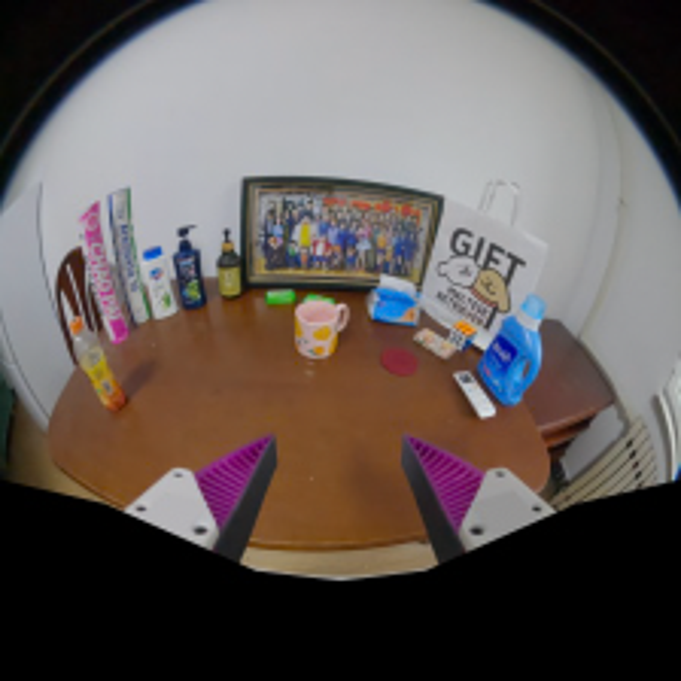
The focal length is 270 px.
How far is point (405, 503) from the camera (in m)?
0.347
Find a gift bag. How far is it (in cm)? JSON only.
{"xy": [475, 281], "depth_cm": 62.5}
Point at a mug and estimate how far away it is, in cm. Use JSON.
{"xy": [320, 326], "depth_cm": 53.6}
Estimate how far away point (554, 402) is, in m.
0.630
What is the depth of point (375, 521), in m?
0.322
